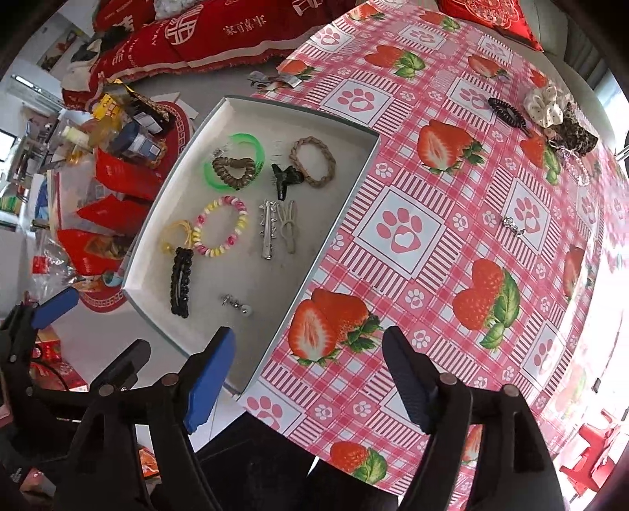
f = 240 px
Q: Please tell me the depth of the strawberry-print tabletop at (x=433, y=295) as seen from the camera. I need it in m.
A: 0.214 m.
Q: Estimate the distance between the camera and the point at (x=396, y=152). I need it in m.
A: 0.232 m.
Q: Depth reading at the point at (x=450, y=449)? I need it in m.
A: 0.043 m.
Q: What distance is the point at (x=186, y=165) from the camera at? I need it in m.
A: 0.258 m.
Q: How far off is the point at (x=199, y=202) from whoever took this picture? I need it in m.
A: 0.266 m.
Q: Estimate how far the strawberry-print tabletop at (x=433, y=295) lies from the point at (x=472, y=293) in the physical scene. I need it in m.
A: 0.046 m.
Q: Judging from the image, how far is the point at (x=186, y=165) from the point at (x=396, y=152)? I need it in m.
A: 0.252 m.
